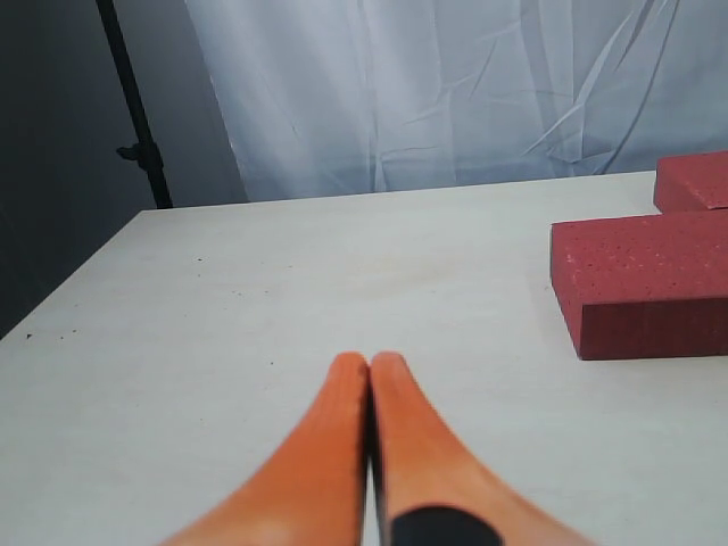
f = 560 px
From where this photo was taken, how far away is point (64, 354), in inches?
Roughly 19.4 inches
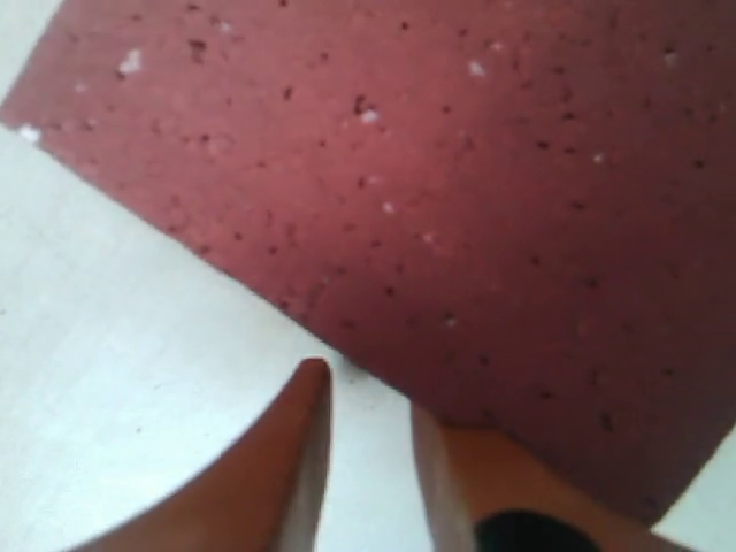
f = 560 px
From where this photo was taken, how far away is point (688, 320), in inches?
Roughly 3.3 inches
